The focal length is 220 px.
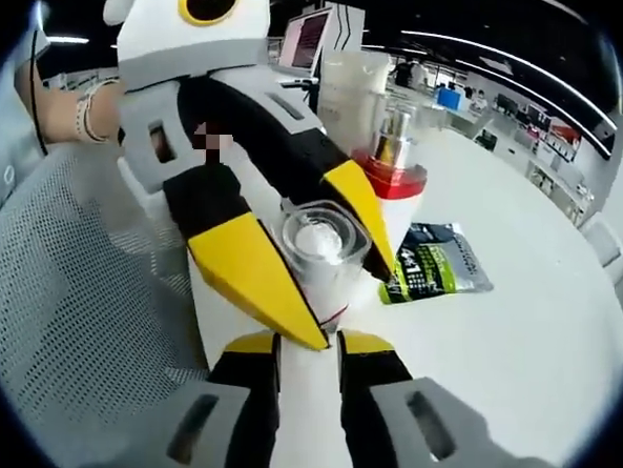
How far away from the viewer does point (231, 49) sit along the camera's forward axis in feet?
0.249

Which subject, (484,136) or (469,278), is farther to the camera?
(484,136)

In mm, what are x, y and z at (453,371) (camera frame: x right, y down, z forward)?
(123, 120, 134)

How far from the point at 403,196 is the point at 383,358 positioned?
0.075 metres

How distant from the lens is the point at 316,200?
0.264ft

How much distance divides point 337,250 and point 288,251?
0.050 feet

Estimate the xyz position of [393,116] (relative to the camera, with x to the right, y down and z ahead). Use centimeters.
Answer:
(4.0, -5.7, 9.1)

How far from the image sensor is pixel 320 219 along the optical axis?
0.072m

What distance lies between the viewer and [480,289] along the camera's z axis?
0.650ft

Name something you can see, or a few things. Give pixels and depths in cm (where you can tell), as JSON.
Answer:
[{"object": "white REVITALIFT tube", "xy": [354, 85], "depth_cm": 10.5}, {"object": "white mesh chair", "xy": [70, 327]}, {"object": "clear cap", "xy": [394, 154]}]

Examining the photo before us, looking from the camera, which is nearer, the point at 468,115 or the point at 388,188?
the point at 388,188

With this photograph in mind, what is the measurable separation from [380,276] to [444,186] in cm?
38.5

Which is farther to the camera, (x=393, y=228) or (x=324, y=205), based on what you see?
(x=393, y=228)

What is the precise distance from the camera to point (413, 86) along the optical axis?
299.2 centimetres

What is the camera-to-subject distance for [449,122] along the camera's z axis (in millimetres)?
2050

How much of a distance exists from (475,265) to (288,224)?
0.889 ft

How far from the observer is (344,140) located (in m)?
0.126

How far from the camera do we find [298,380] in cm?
13.5
